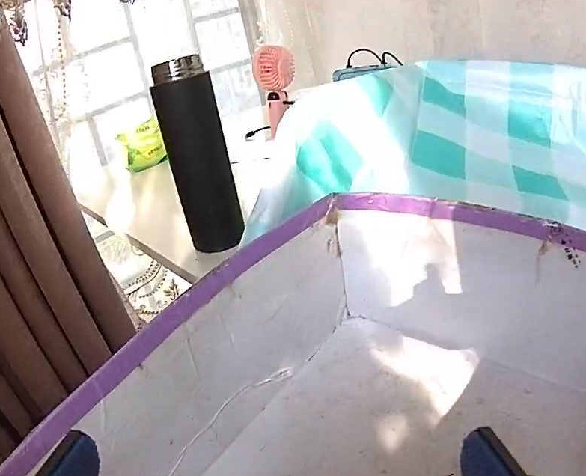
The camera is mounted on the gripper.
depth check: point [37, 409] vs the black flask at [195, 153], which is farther Point [37, 409].
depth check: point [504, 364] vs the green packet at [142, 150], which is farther The green packet at [142, 150].
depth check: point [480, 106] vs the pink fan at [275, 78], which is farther The pink fan at [275, 78].
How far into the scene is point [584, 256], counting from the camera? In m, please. 0.247 m.
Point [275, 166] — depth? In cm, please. 34.1 cm.
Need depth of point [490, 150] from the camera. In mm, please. 483 mm.
